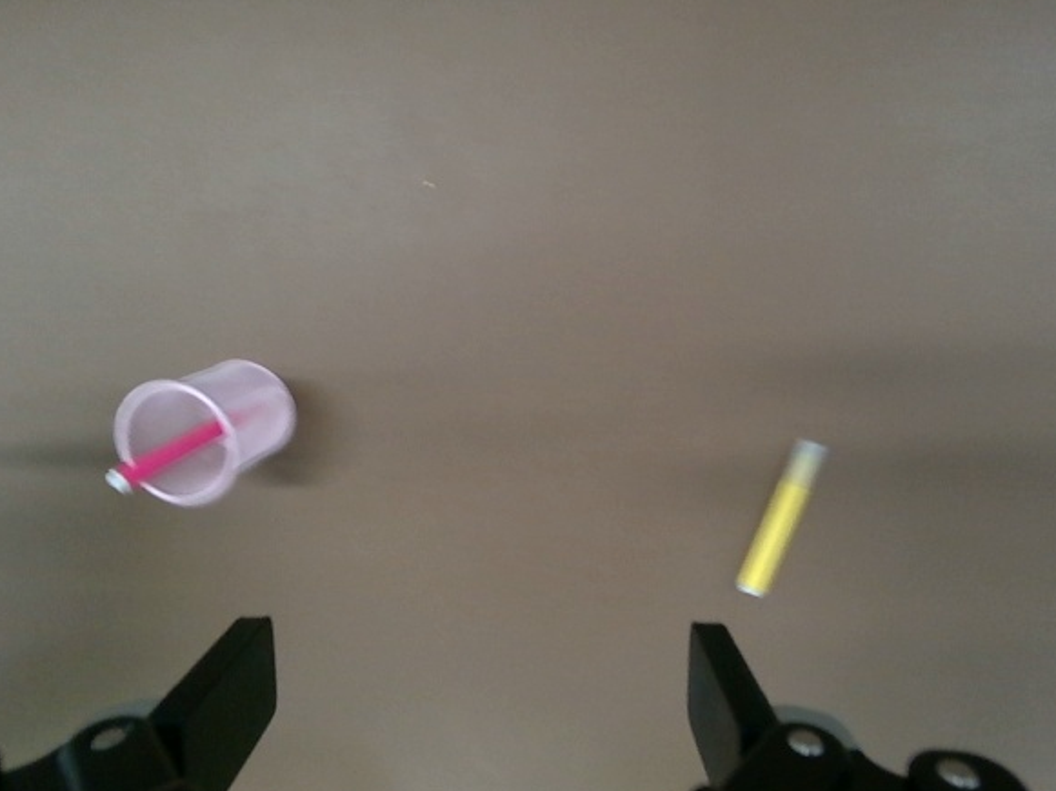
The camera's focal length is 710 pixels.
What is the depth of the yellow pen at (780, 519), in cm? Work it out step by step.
Real span ≈ 13.0 cm
Edge pixels: (749, 592), (813, 443)
Span in the image = sqrt((813 - 749)^2 + (592 - 443)^2) = 162 px
Depth = focal length * real span / span in the image = 710 * 13.0 / 162 = 57.0 cm
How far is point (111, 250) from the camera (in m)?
0.578
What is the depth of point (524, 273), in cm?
53.9
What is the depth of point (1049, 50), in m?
0.462
